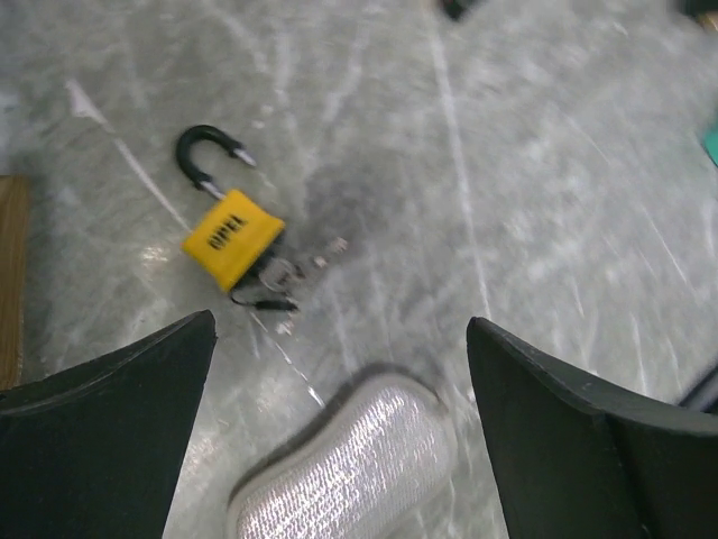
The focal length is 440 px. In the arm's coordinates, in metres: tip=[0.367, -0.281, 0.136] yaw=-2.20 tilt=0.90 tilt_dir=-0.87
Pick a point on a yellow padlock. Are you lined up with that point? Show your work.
Yellow padlock: at (238, 233)
Going straight down, the gripper lands at: (292, 297)
Offset right in the image ≈ -0.031 m
Offset up in the image ≈ 0.036 m
Image right, in the arm's axes = (cos(yaw), sin(yaw)) = (cos(-2.20), sin(-2.20)) = (-0.589, -0.808)
Image up, in the arm's axes = (-sin(yaw), cos(yaw)) = (0.808, -0.589)
Move = offset right × image right + offset up × image up = -0.031 × (-0.589, -0.808) + 0.036 × (0.808, -0.589) = (0.047, 0.004) m
Target = tip + move = (0.367, -0.281) + (0.047, 0.004) = (0.414, -0.277) m
Length of the move = √(0.047² + 0.004²) = 0.047 m
Lined up (within 0.02 m)? 0.047 ≥ 0.02, so no
